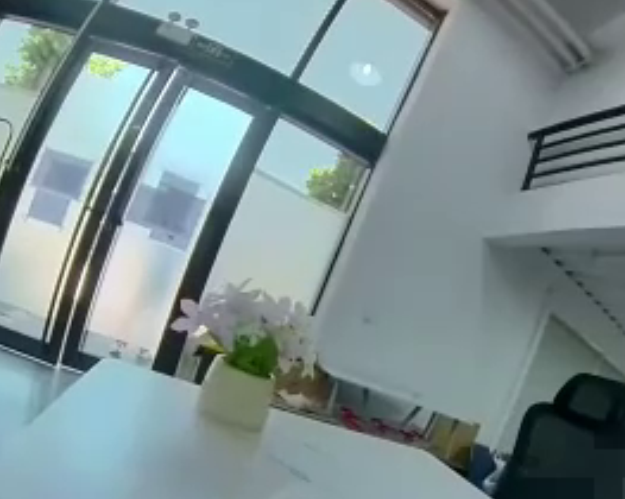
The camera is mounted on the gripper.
> Which has the lower depth value, the surface at (196, 146) or the surface at (70, 476)?
That would be the surface at (70, 476).
> what is distance between the surface at (566, 364) and the surface at (196, 146)
Around 4.62m, point to point.
> How far is the surface at (386, 447) from where the picture was taken?
I'd estimate 0.63m.
> Which has the lower depth value, the surface at (100, 139) or the surface at (566, 364)?
It's the surface at (100, 139).
> what depth is the surface at (108, 283) at
2.67m from the camera.
